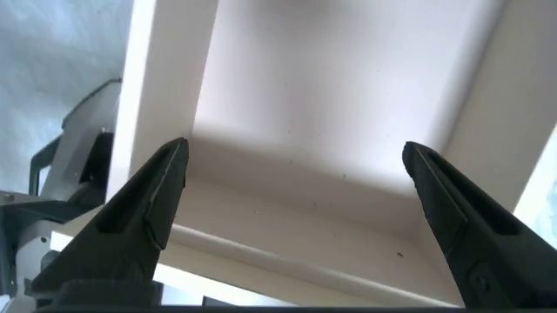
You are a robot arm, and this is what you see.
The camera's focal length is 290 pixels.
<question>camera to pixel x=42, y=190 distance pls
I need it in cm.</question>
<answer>59.9</answer>
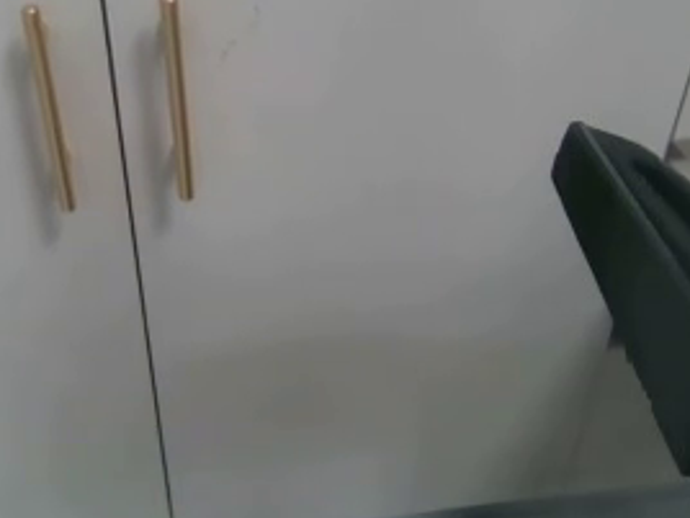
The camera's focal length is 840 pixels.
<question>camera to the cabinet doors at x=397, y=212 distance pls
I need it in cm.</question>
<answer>67.3</answer>
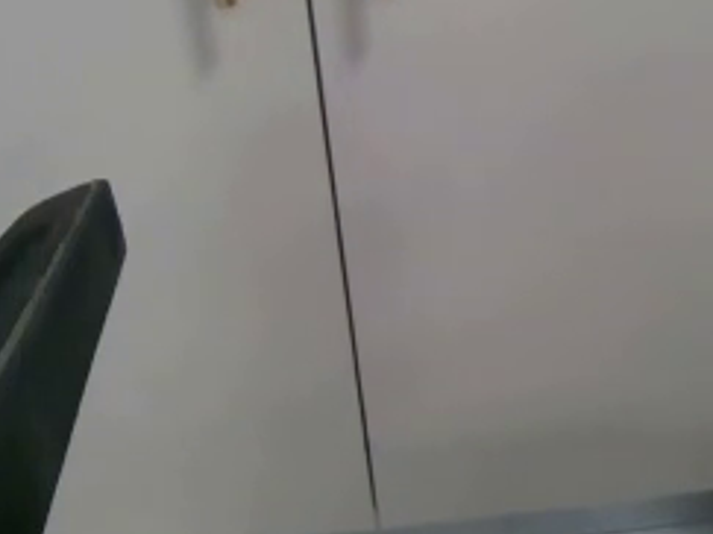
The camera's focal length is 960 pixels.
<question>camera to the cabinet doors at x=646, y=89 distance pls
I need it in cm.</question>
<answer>57.0</answer>
